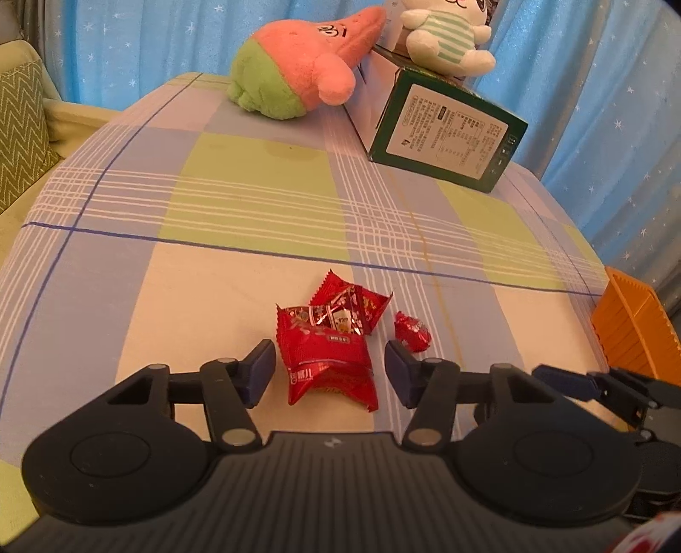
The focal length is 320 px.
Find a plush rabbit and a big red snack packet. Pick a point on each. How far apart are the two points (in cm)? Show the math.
Plush rabbit: at (447, 29), depth ≈ 28.2 cm
Big red snack packet: at (322, 357), depth ≈ 14.9 cm
Gap in the image plane ≈ 36.0 cm
Depth gap = 28.2 - 14.9 = 13.3 cm
Straight-line distance = √(gap in the image plane² + depth gap²) = √(36.0² + 13.3²) = 38.4 cm
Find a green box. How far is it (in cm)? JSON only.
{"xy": [417, 120], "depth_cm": 34.1}
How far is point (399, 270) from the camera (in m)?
0.260
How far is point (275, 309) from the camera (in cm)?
20.1
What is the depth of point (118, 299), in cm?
16.8
